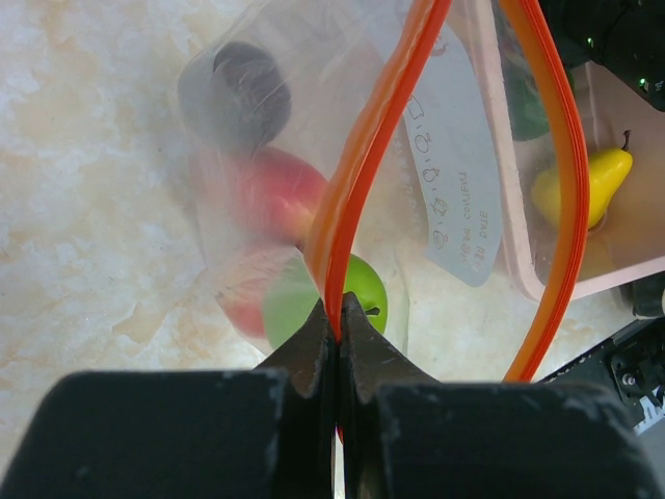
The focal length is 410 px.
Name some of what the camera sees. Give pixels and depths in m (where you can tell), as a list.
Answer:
- dark purple ball (234, 94): 0.339 m
- zipper (364, 177)

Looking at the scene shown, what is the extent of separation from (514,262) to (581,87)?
258 mm

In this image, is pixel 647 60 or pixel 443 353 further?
pixel 443 353

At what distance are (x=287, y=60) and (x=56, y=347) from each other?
302 mm

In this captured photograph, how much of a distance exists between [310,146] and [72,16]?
206mm

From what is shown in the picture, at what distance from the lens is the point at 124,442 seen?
0.102 ft

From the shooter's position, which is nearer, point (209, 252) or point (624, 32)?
point (624, 32)

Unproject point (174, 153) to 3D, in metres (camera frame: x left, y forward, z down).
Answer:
(0.135, 0.334, -0.080)

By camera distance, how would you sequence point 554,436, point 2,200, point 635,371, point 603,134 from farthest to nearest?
1. point 635,371
2. point 603,134
3. point 2,200
4. point 554,436

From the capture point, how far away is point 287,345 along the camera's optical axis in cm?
9.5

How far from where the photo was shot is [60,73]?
1.011ft

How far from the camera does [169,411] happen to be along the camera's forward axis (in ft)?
0.106

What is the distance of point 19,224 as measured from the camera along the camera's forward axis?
0.306 metres

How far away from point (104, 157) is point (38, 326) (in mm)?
142

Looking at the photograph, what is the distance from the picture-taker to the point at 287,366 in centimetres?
8.3

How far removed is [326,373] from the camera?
0.258 feet

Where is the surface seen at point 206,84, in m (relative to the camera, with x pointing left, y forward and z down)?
(0.109, 0.335, -0.137)

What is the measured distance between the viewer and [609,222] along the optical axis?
37.3cm
